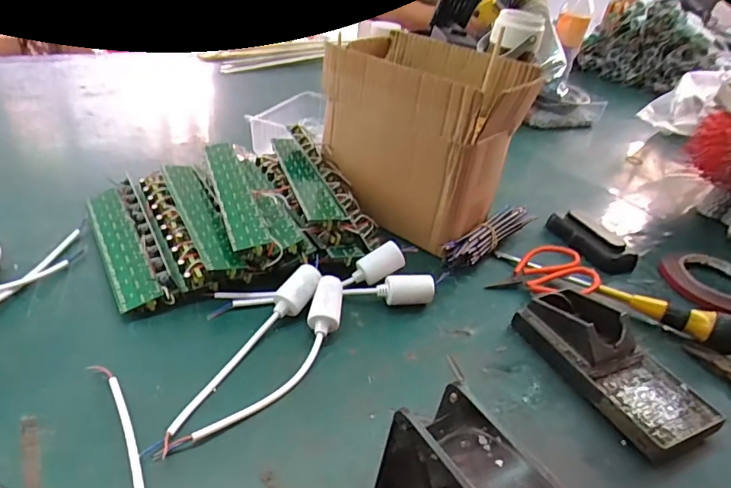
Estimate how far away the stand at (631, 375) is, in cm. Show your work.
Edge pixels: (539, 295), (692, 447)
Actual span ≈ 18.5 cm
Span in the image = √((692 - 539)² + (447 - 295)²) = 216 px
Focal length ≈ 480 px
Distance from the camera = focal length × actual span / span in the image = 480 × 18.5 / 216 = 41.1 cm
